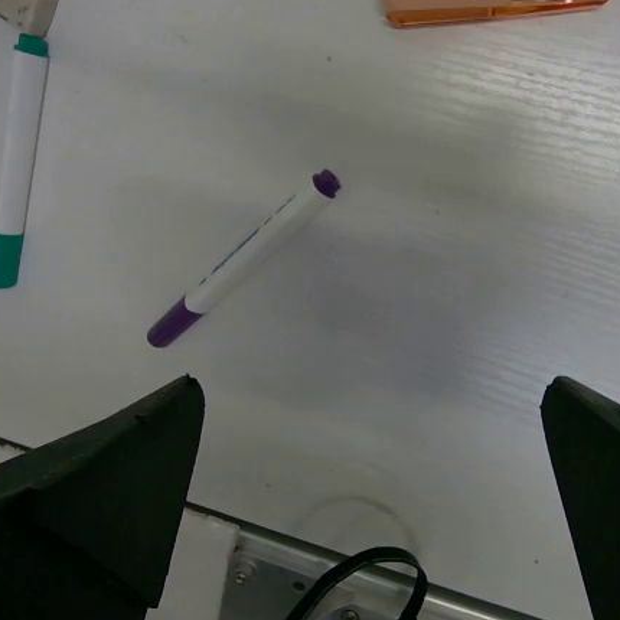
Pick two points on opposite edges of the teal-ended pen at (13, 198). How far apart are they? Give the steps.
Real span ≈ 12.1 cm
Opposite edges: (3, 287), (33, 37)
Apparent span = sqrt((33 - 3)^2 + (287 - 37)^2) = 252 px
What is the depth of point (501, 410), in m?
0.261
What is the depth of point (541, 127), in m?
0.223
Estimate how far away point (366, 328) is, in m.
0.261
